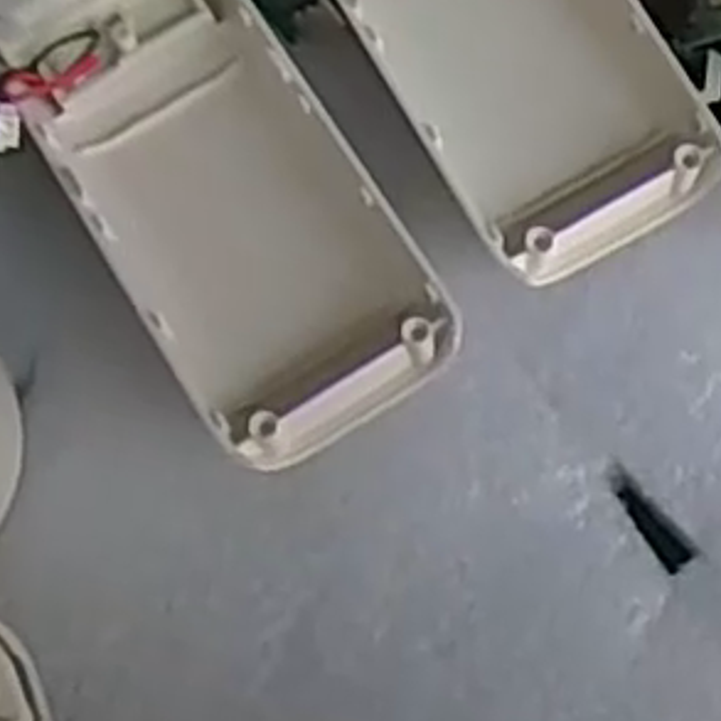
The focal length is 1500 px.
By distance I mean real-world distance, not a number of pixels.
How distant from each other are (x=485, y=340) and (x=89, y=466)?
0.233ft

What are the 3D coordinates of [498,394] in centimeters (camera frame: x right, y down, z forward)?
(2.4, 0.6, 25.4)

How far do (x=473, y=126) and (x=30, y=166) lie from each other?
0.076 meters

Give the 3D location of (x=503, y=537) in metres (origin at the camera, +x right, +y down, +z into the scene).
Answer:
(0.024, 0.030, 0.248)

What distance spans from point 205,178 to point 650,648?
0.108 meters

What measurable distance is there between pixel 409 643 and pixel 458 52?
10.3cm

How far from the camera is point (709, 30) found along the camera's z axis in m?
0.250

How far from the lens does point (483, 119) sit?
0.863 ft

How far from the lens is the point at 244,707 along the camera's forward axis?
24.5cm

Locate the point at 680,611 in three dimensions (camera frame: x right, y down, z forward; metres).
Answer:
(0.053, 0.041, 0.244)

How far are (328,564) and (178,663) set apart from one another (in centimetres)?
2.9

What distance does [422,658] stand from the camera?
244mm

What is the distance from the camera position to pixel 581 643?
0.243 meters

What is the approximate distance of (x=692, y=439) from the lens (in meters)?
0.248

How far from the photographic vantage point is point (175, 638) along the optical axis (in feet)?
0.818

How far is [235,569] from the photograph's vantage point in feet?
0.824

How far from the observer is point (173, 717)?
246mm
